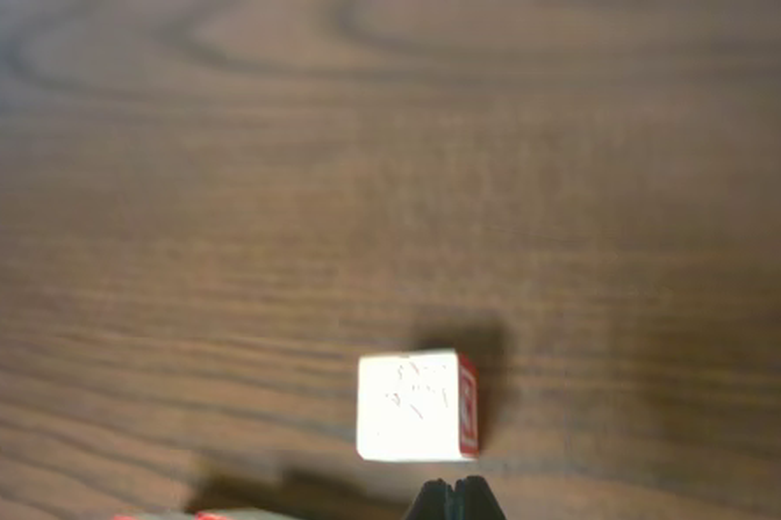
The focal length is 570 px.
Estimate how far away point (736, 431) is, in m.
0.17
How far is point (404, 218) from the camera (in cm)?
21.9
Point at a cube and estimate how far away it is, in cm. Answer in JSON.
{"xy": [418, 387], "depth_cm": 16.6}
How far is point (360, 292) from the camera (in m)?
0.21
